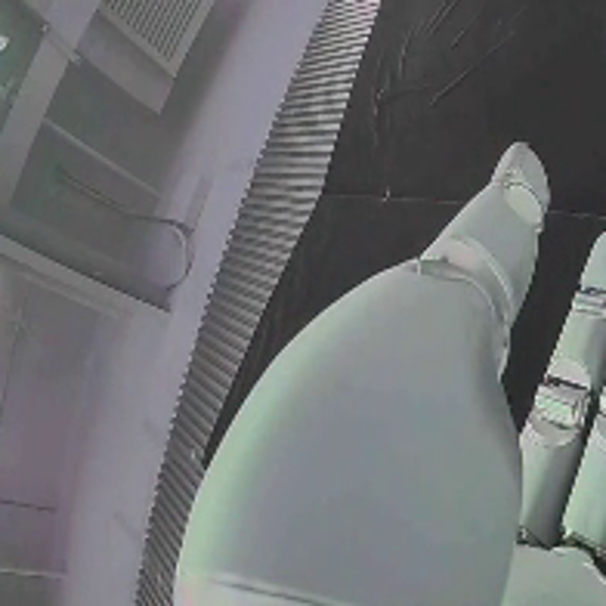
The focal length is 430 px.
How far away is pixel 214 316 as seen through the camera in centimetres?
167.2

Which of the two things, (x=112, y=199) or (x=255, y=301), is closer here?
(x=255, y=301)

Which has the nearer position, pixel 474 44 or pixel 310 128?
pixel 474 44

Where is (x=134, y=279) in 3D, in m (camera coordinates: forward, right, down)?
(1.894, -0.763, -0.080)

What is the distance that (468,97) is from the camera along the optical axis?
2.991 feet

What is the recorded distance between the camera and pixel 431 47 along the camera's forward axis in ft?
3.544

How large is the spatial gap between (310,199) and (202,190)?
2.404ft

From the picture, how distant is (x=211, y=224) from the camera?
1826mm

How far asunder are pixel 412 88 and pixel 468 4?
0.854 ft

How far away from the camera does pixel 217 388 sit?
1.507m

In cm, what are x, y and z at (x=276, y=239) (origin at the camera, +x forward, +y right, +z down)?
(144.7, -9.2, -16.9)

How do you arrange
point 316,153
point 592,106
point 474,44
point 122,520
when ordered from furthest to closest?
point 122,520 > point 316,153 > point 474,44 > point 592,106

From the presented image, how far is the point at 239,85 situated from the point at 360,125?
2.997 feet

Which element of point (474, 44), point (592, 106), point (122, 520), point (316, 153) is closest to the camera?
point (592, 106)

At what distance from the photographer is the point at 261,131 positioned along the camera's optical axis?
1877 mm

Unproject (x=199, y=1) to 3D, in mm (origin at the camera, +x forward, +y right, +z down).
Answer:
(1873, -571, -1117)

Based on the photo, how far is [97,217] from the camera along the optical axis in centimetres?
185.0

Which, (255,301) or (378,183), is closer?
(378,183)

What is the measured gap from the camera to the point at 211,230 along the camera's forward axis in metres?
1.818

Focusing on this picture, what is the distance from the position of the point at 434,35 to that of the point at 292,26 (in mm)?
1032

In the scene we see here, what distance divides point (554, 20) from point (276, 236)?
1008 millimetres

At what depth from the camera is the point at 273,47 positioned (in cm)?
191.0

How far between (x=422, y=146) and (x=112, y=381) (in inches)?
60.59
